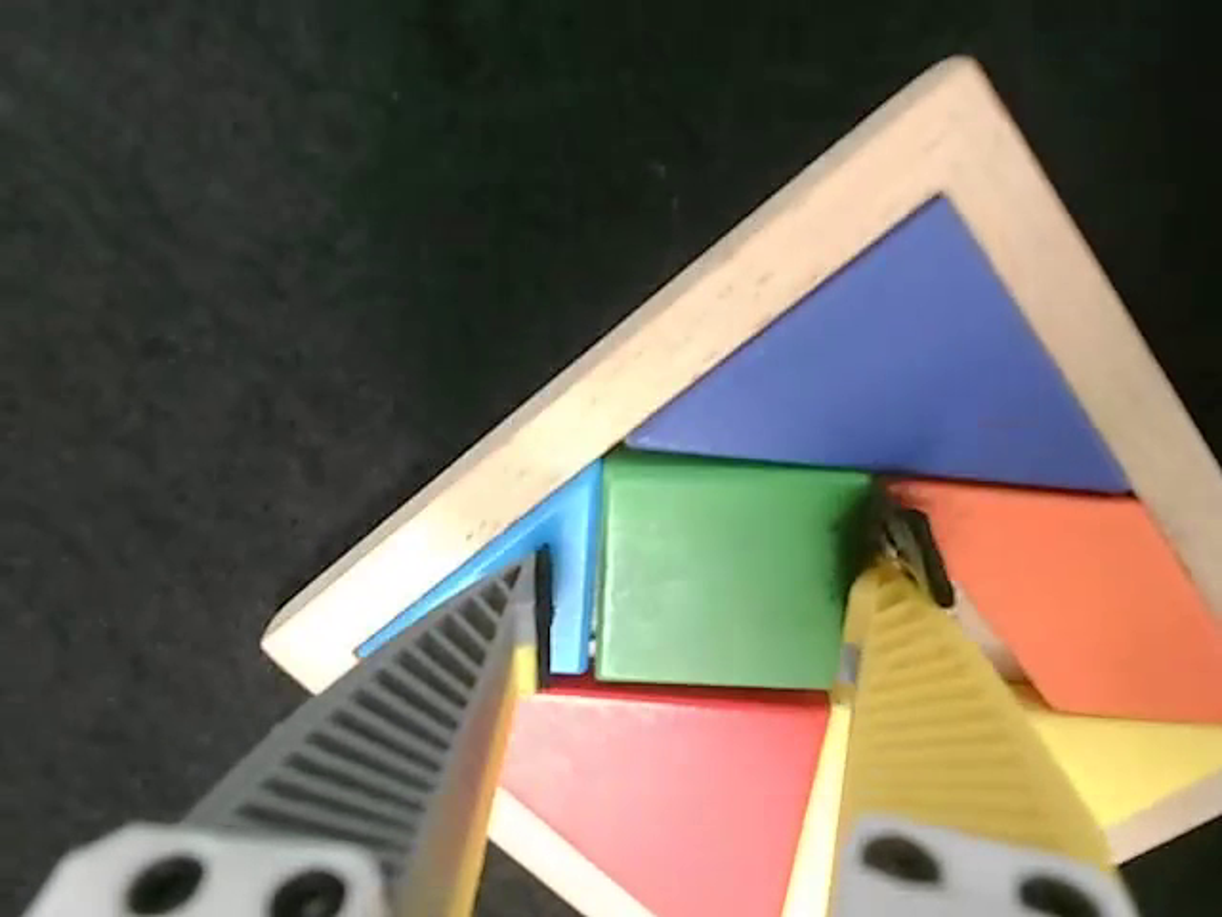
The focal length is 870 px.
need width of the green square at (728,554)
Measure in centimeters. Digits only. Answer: 3.3
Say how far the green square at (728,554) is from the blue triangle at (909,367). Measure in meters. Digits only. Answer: 0.033
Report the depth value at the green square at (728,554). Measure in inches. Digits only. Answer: 4.5
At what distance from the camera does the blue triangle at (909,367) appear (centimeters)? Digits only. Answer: 10.3
